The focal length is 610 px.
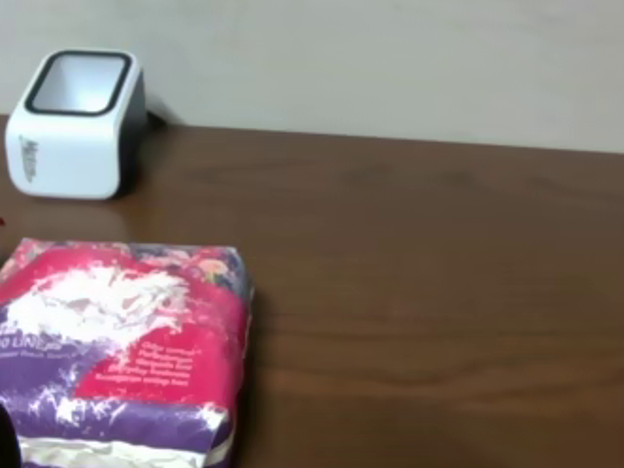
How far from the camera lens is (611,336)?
1.190ft

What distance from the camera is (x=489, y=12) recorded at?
52.2cm

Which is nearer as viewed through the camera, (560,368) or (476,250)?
(560,368)

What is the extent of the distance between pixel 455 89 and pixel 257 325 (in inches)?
12.58

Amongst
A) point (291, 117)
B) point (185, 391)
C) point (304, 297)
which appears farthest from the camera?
point (291, 117)

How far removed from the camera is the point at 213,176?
0.516 m

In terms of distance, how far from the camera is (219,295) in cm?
29.6

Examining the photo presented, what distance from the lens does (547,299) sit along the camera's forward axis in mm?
392

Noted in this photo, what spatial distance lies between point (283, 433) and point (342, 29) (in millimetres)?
369

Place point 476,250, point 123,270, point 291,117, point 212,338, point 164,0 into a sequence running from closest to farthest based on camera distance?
point 212,338
point 123,270
point 476,250
point 164,0
point 291,117

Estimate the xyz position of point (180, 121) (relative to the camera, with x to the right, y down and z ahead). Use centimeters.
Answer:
(-12.8, -10.9, 59.4)

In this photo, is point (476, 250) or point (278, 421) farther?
point (476, 250)

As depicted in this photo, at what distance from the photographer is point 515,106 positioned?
22.37 inches

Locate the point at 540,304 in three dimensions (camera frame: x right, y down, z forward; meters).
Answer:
(0.144, 0.045, 0.386)

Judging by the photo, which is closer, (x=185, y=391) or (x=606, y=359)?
(x=185, y=391)

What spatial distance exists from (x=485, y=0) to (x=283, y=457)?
16.31 inches

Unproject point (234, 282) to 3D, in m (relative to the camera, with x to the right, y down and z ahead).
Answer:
(-0.039, 0.024, 0.313)

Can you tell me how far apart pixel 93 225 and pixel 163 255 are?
0.503 ft

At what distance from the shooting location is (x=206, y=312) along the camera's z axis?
0.282m

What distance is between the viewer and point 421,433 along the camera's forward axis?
0.299 m

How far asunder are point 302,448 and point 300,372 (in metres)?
0.048

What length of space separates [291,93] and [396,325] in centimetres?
28.7

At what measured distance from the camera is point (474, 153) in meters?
0.572
